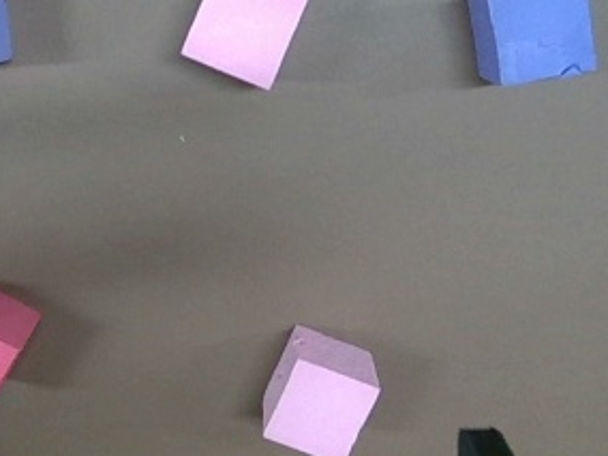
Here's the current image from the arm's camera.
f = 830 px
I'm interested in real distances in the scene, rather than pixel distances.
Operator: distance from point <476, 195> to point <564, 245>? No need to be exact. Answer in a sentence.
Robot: The direct distance between point <476, 195> and point <564, 245> works out to 3 inches.
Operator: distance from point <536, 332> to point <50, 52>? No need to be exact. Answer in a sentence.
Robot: The direct distance between point <536, 332> and point <50, 52> works out to 16 inches.
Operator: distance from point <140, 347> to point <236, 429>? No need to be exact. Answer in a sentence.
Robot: The direct distance between point <140, 347> and point <236, 429> works out to 4 inches.
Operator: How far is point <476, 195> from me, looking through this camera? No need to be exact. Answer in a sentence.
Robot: The camera depth at point <476, 195> is 23 inches.
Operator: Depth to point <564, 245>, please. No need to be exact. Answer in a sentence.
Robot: Relative to the camera, point <564, 245> sits at a depth of 24 inches.
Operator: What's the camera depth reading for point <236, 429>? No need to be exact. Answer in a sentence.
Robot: The camera depth at point <236, 429> is 25 inches.
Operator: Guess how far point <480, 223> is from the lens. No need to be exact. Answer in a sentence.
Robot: Along the camera's viewing axis, point <480, 223> is 23 inches out.
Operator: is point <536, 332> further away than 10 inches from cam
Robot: Yes.
